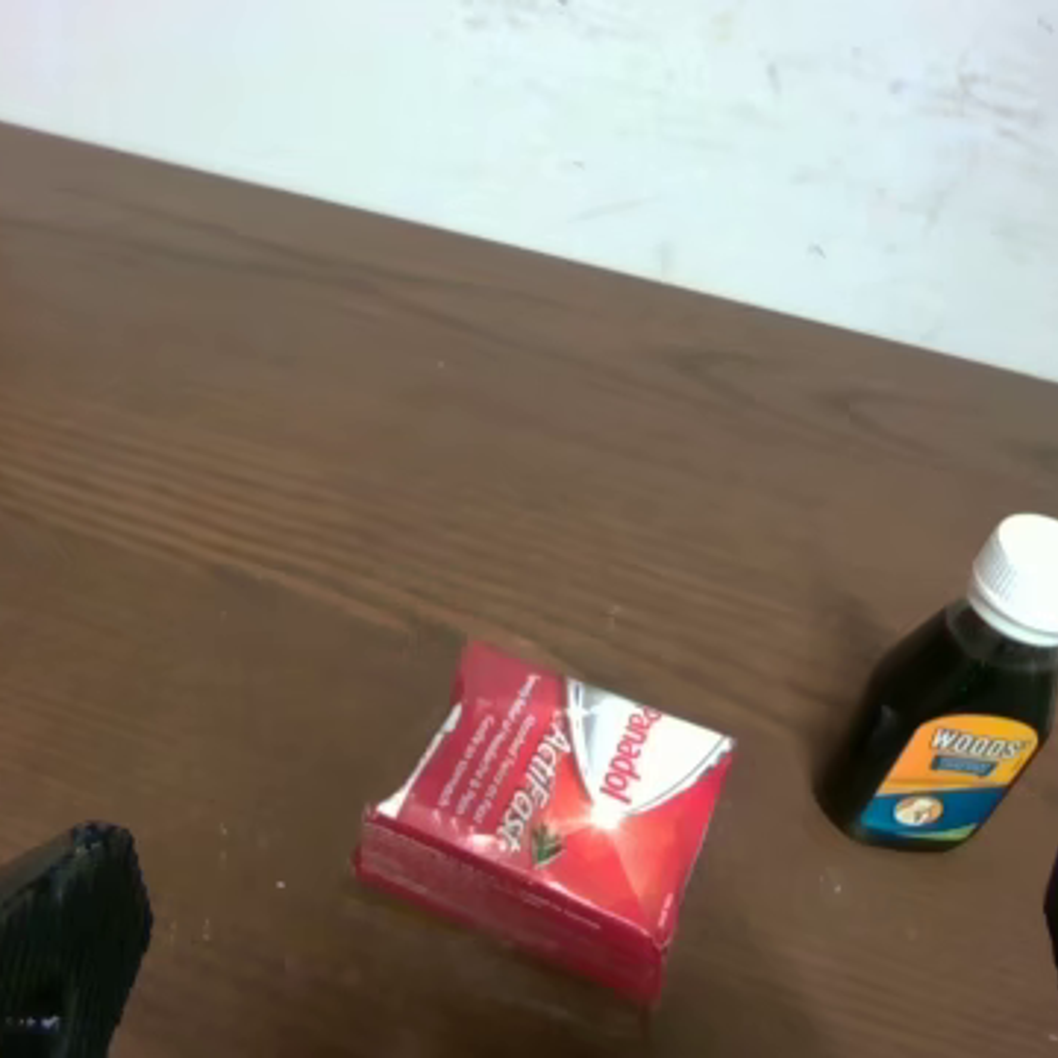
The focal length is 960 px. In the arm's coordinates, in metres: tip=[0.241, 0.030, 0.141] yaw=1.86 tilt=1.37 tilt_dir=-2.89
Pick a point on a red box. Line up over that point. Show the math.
Red box: pixel (539, 833)
Where the gripper would land: below the image
Gap right in the image ≈ 0.015 m
Gap up in the image ≈ 0.090 m
Image right, in the arm's axes = (cos(yaw), sin(yaw)) = (cos(1.86), sin(1.86)) = (-0.285, 0.958)
Image up, in the arm's axes = (-sin(yaw), cos(yaw)) = (-0.958, -0.285)
Move = gap right × image right + gap up × image up = 0.015 × (-0.285, 0.958) + 0.090 × (-0.958, -0.285) = (-0.090, -0.011) m
Target = tip + move = (0.241, 0.030) + (-0.090, -0.011) = (0.151, 0.019) m
Distance to move = √((-0.090)² + (-0.011)²) = 0.091 m
Lined up already (within 0.02 m)? 0.091 ≥ 0.02, so no
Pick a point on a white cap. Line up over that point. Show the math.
White cap: pixel (1041, 571)
Where the gripper would land: below the image
Gap right in the image ≈ 0.126 m
Gap up in the image ≈ 0.124 m
Image right, in the arm's axes = (cos(yaw), sin(yaw)) = (cos(1.86), sin(1.86)) = (-0.285, 0.958)
Image up, in the arm's axes = (-sin(yaw), cos(yaw)) = (-0.958, -0.285)
Move = gap right × image right + gap up × image up = 0.126 × (-0.285, 0.958) + 0.124 × (-0.958, -0.285) = (-0.155, 0.085) m
Target = tip + move = (0.241, 0.030) + (-0.155, 0.085) = (0.086, 0.115) m
Distance to move = √((-0.155)² + 0.085²) = 0.177 m
Lined up already (within 0.02 m)? 0.177 ≥ 0.02, so no
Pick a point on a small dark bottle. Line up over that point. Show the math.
Small dark bottle: pixel (941, 745)
Where the gripper would land: below the image
Gap right in the image ≈ 0.125 m
Gap up in the image ≈ 0.119 m
Image right, in the arm's axes = (cos(yaw), sin(yaw)) = (cos(1.86), sin(1.86)) = (-0.285, 0.958)
Image up, in the arm's axes = (-sin(yaw), cos(yaw)) = (-0.958, -0.285)
Move = gap right × image right + gap up × image up = 0.125 × (-0.285, 0.958) + 0.119 × (-0.958, -0.285) = (-0.150, 0.086) m
Target = tip + move = (0.241, 0.030) + (-0.150, 0.086) = (0.091, 0.116) m
Distance to move = √((-0.150)² + 0.086²) = 0.173 m
Lined up already (within 0.02 m)? 0.173 ≥ 0.02, so no
